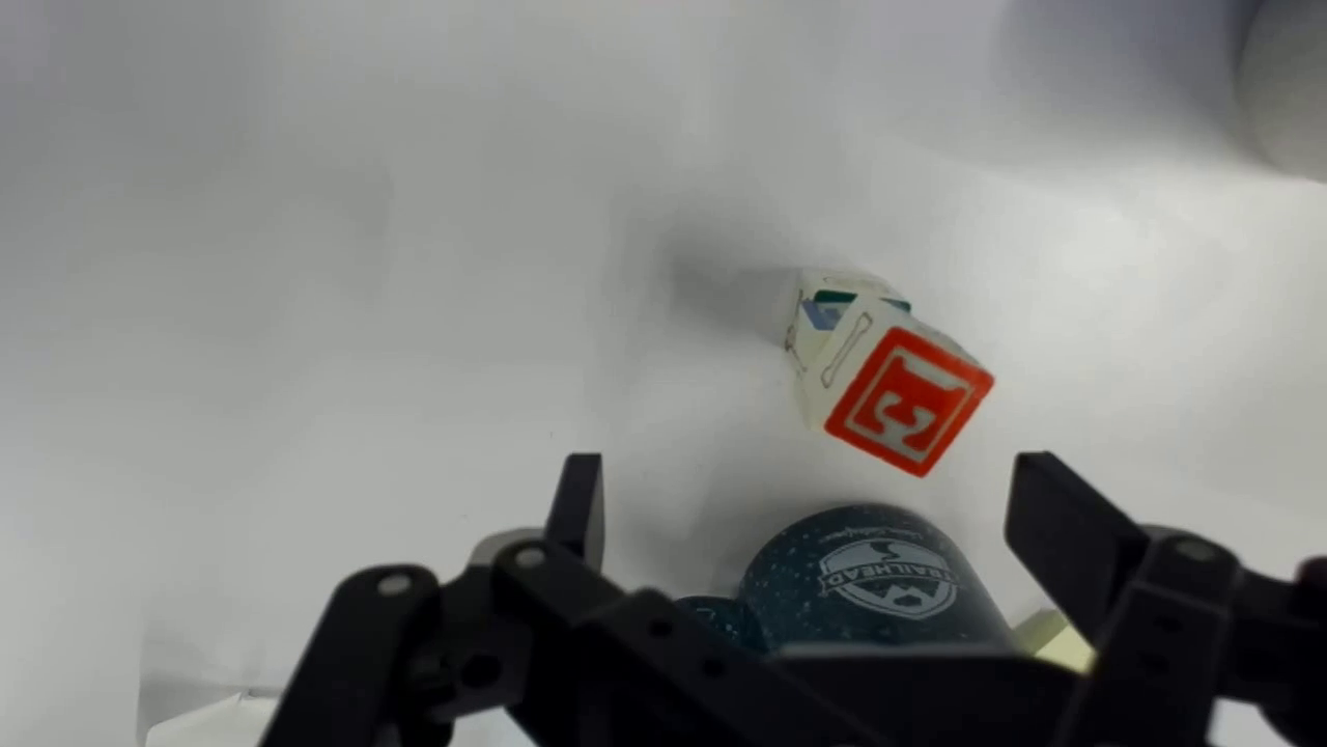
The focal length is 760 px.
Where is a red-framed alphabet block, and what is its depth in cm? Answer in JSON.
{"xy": [906, 398], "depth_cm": 17.7}
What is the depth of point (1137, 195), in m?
0.250
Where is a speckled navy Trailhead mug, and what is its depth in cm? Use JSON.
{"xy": [892, 580], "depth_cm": 24.4}
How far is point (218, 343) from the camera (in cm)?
26.5
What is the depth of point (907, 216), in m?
0.251
